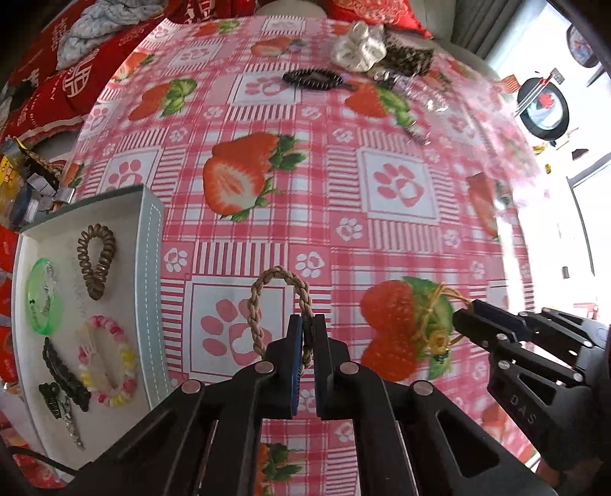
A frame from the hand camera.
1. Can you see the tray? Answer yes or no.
Yes
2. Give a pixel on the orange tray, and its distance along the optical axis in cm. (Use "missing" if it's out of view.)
missing
